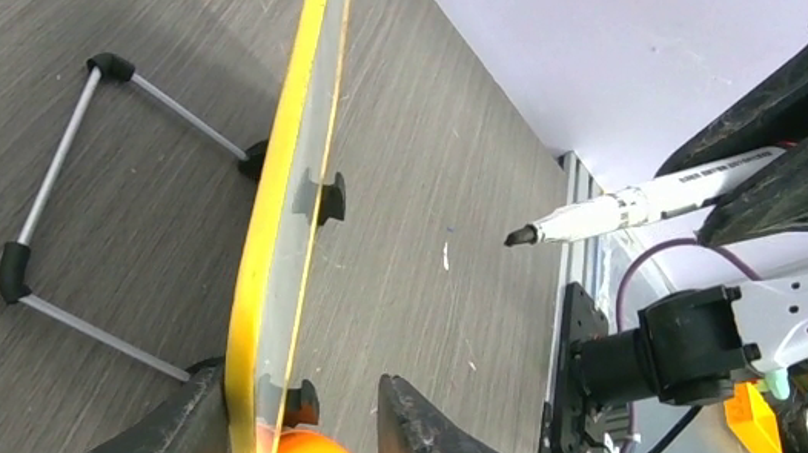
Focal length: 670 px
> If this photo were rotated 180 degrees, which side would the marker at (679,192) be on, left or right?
left
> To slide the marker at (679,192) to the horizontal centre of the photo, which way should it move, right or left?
left
